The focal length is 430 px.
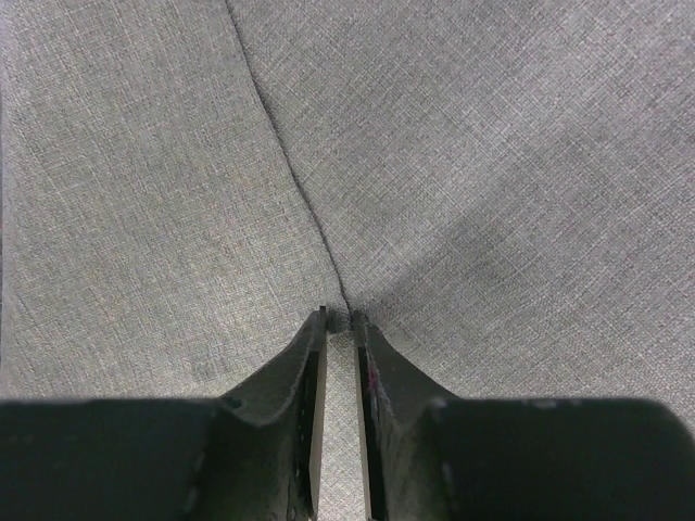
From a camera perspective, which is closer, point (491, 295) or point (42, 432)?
point (42, 432)

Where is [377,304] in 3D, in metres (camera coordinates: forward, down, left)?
(0.147, 0.015, -0.011)

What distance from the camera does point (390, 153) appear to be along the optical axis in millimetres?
136

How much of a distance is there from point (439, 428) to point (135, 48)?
0.163 metres

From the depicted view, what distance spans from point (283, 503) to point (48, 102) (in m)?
0.170

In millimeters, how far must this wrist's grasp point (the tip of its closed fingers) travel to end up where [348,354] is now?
14

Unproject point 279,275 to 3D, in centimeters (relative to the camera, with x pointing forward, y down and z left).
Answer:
(15.3, 0.5, 2.4)

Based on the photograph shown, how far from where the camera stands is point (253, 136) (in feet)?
0.473

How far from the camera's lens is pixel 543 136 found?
4.91 inches

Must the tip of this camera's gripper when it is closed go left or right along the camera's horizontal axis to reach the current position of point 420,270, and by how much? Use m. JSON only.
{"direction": "right", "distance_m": 0.027}

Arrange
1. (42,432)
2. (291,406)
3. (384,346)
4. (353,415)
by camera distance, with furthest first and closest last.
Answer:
(353,415) > (384,346) > (291,406) > (42,432)

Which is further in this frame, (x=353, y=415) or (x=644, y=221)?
(x=353, y=415)

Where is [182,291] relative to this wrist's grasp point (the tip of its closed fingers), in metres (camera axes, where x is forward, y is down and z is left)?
(0.014, -0.009, 0.061)

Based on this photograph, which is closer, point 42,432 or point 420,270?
point 42,432

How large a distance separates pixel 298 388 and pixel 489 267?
8.0cm

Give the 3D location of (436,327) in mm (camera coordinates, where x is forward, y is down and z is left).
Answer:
(144, 22, -31)

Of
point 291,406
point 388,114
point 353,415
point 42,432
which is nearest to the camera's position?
point 42,432

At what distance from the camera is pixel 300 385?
0.086 metres

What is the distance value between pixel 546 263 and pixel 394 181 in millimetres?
54

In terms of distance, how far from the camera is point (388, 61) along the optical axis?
0.130m

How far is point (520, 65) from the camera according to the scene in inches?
4.82

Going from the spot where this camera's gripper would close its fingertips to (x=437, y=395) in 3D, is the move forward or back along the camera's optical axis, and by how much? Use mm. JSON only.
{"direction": "back", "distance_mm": 71}

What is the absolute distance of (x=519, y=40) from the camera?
0.398ft

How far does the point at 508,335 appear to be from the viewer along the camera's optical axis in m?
0.139

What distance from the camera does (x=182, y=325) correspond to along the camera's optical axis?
16.6 cm

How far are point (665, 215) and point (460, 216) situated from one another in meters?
0.058

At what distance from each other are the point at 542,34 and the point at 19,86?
18.5 cm
